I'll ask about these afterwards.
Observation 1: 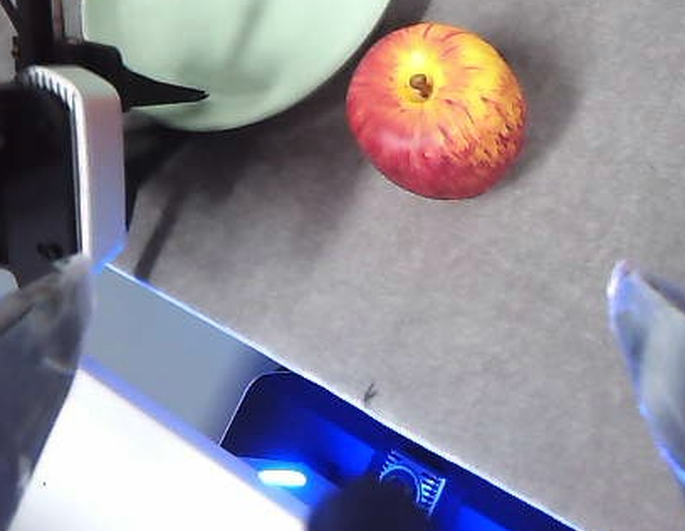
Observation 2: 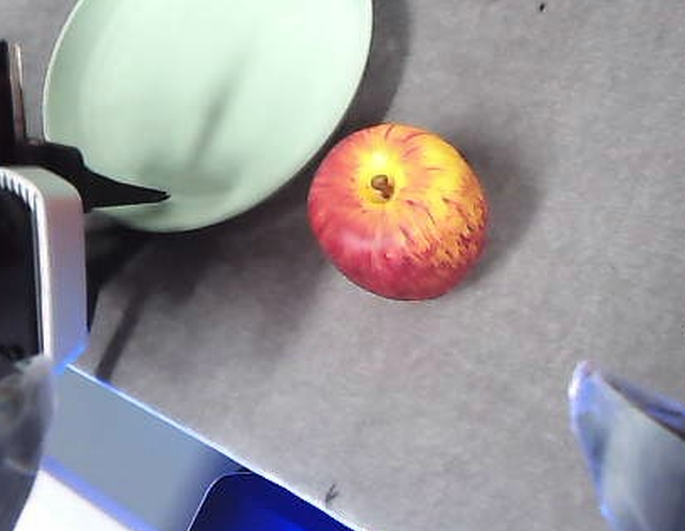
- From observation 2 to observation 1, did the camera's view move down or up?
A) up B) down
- B
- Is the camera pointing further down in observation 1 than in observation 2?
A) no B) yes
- B
